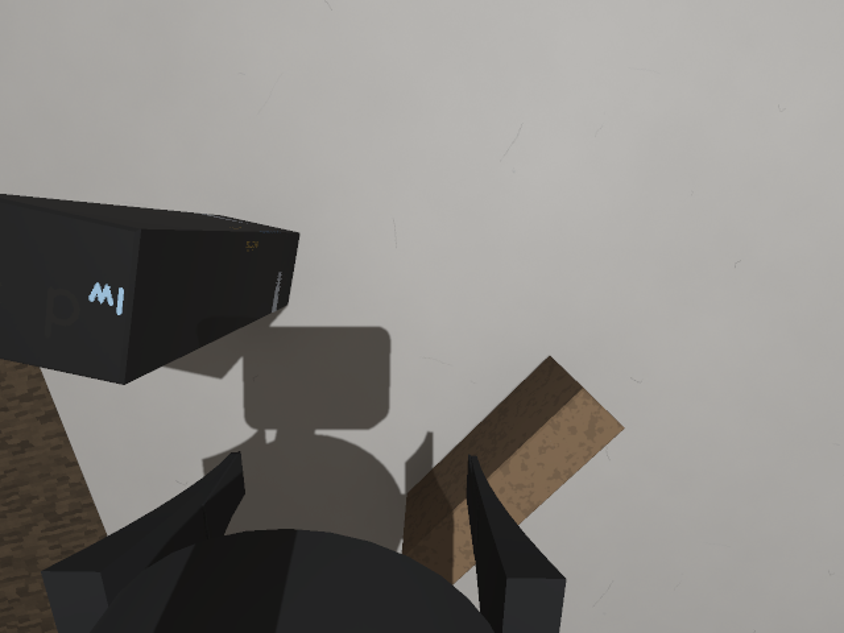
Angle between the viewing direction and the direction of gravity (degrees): 10
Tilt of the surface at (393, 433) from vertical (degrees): 90
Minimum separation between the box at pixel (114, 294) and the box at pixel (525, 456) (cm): 11.1
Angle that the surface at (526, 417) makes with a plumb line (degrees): 0
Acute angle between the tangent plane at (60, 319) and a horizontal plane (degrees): 0
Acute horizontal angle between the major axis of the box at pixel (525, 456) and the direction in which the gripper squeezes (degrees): 47
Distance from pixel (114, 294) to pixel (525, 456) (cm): 14.9
